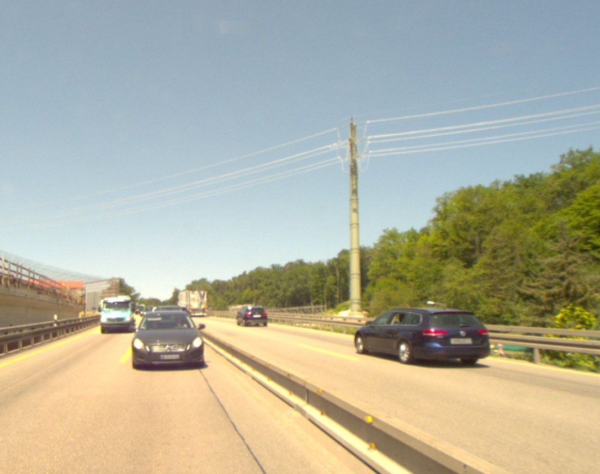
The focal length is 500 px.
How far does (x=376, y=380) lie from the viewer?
11.4m

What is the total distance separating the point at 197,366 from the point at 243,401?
4.45 m

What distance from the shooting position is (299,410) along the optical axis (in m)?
7.21

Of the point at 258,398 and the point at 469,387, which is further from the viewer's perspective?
the point at 469,387

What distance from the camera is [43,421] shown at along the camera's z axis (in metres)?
6.47

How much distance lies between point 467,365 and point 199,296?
61.2m

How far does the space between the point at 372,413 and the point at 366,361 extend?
7317mm

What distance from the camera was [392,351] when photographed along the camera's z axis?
14574mm

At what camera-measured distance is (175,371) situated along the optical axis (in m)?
12.1

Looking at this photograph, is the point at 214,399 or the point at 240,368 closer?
the point at 214,399

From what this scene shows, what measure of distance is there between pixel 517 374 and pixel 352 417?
8824 millimetres

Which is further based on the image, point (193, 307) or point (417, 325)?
point (193, 307)

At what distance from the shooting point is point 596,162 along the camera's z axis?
96449 mm

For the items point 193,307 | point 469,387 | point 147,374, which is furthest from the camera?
point 193,307

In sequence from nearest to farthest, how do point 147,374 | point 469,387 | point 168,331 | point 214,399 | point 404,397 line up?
point 214,399, point 404,397, point 469,387, point 147,374, point 168,331

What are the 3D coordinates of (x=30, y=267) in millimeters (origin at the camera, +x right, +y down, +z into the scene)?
(-19896, 1995, 33541)

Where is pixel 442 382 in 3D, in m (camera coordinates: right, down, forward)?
(2.79, 3.13, 11.48)

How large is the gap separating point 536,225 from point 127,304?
7390cm

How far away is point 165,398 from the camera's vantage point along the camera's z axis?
335 inches

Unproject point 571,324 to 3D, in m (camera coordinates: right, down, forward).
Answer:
(19.22, 7.02, 44.39)

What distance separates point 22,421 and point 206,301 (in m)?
64.5

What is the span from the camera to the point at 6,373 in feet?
37.0

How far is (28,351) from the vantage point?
690 inches
